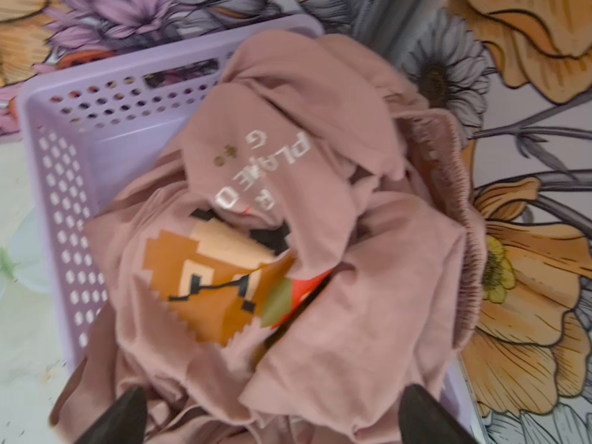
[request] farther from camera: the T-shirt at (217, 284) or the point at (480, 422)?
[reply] the point at (480, 422)
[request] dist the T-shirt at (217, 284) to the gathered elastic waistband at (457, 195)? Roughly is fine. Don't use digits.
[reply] eighteen centimetres
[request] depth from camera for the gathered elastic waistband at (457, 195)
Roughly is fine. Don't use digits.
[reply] twenty-three centimetres
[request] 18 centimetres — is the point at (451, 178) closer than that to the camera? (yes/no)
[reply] no
